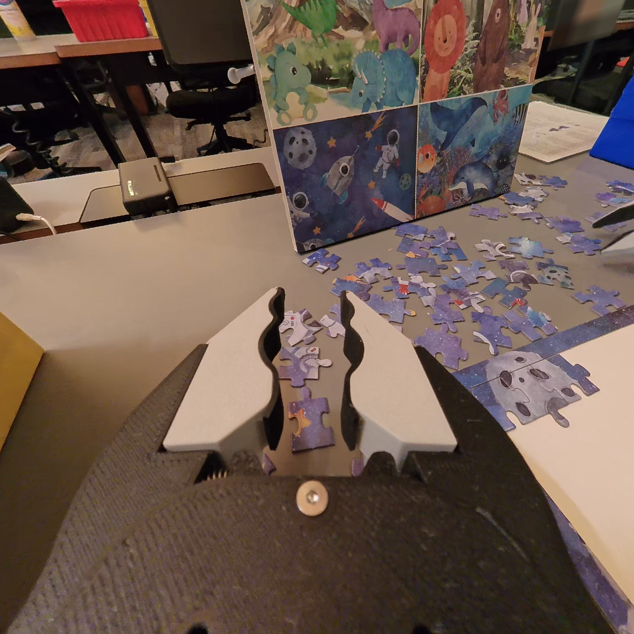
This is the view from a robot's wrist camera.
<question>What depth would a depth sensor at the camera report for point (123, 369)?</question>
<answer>About 20.4 cm.</answer>
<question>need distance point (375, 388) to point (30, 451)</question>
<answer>I get 22.7 cm.</answer>
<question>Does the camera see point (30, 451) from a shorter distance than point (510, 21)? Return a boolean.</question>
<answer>true</answer>
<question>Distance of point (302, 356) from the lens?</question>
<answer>20.6 cm.</answer>
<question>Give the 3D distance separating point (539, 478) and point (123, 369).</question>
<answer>Roughly 28.5 cm in a straight line.</answer>
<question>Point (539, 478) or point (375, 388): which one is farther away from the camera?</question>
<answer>Point (539, 478).</answer>
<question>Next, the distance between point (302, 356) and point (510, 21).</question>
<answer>Around 37.3 cm, point to point.</answer>
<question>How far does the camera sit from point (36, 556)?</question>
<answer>I'd estimate 13.7 cm.</answer>
